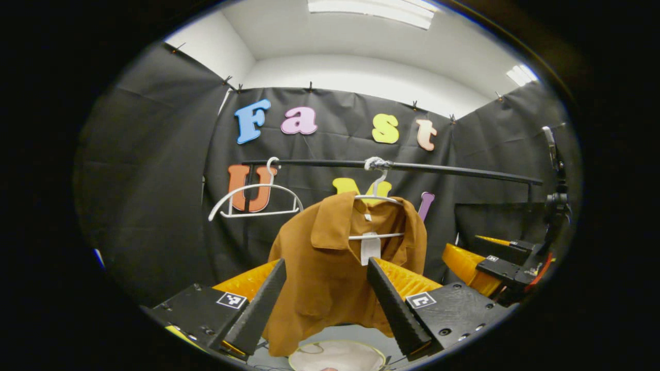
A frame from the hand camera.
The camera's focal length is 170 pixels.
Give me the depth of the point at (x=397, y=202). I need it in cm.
33.5
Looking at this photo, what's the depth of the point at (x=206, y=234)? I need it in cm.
78.4
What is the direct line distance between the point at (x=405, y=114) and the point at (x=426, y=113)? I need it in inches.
8.0
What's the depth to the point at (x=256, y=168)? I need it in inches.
33.4
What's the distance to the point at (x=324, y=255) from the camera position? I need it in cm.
26.3
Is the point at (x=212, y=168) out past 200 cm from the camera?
Nope
